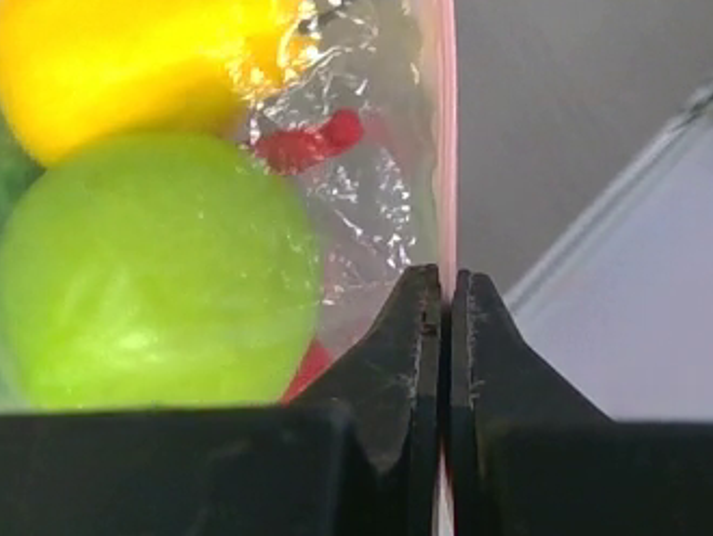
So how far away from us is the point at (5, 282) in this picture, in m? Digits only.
0.211
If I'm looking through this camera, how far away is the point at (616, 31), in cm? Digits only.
50.1
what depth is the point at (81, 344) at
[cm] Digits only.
20.1
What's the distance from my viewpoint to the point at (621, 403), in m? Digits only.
0.458
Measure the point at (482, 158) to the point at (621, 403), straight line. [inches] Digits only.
6.2
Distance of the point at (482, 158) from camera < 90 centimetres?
Yes
